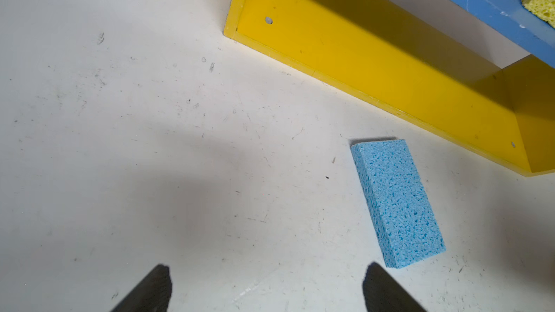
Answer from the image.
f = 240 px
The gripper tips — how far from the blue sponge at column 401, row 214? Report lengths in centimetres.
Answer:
Around 21.2 centimetres
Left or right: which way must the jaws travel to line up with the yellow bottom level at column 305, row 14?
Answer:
Right
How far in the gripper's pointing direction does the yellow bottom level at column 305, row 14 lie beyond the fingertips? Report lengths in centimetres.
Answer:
Around 27.5 centimetres
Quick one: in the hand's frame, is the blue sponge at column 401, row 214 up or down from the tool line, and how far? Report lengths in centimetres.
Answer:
Down by 9.1 centimetres
